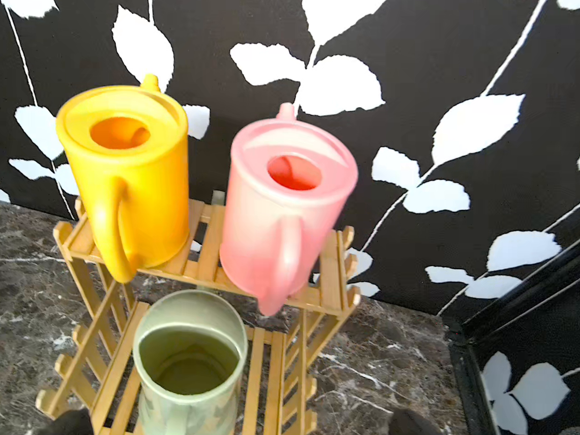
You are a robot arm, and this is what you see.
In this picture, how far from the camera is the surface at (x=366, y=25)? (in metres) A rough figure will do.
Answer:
0.39 m from the camera.
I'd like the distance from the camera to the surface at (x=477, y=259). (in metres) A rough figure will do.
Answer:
Its depth is about 0.61 m.
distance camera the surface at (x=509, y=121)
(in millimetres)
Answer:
Depth: 447 mm.
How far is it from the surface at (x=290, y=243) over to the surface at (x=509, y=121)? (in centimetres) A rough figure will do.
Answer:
Straight line: 38 cm.
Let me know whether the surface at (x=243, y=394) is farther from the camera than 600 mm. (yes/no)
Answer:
no
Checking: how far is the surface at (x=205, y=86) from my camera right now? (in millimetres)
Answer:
Estimated at 433 mm.
